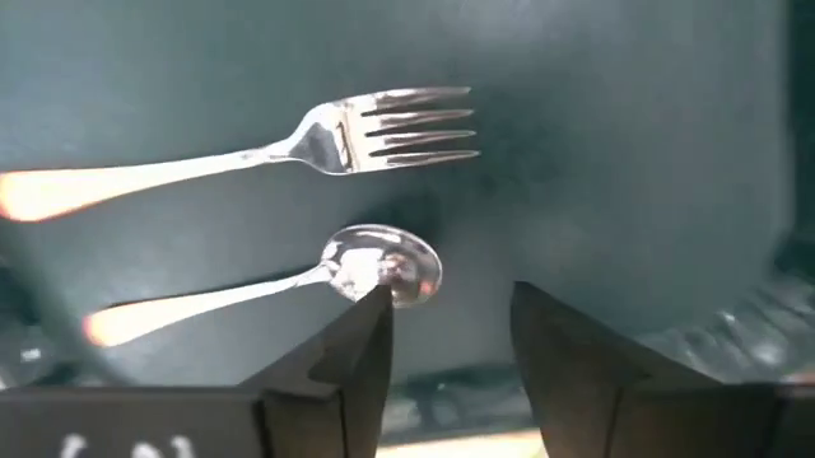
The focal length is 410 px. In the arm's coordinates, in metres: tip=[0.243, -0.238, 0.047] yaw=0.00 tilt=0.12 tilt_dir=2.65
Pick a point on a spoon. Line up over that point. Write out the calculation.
Spoon: pixel (375, 255)
Going straight down, the gripper lands at: (451, 240)
Offset right in the image: about -0.027 m
Offset up in the image: about -0.003 m
Image right, in the arm's axes = (cos(yaw), sin(yaw)) = (cos(0.00), sin(0.00)) = (1.000, 0.000)
Image up, in the arm's axes = (-sin(yaw), cos(yaw)) = (0.000, 1.000)
Move = offset right * image right + offset up * image up = -0.027 * (1.000, 0.000) + (-0.003) * (0.000, 1.000) = (-0.027, -0.003) m
Goal = tip + move = (0.243, -0.238) + (-0.027, -0.003) = (0.216, -0.241) m
Length of the move = sqrt((-0.027)^2 + (-0.003)^2) = 0.027 m
Already lined up (within 0.02 m)? 0.027 >= 0.02, so no
